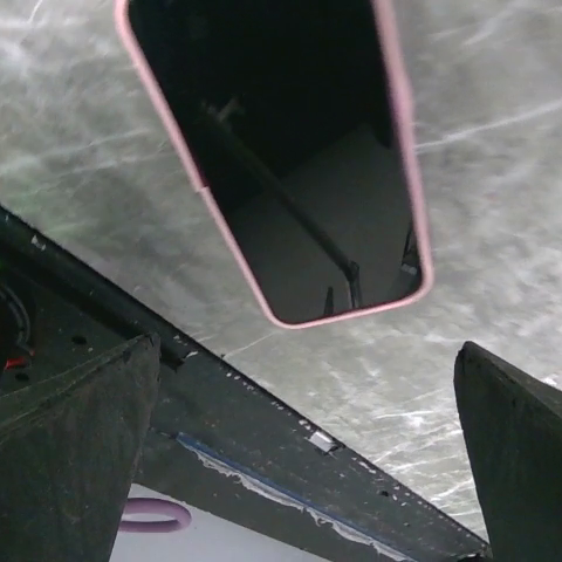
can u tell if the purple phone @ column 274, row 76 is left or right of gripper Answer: left
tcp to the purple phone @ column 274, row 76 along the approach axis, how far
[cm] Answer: 7.2 centimetres
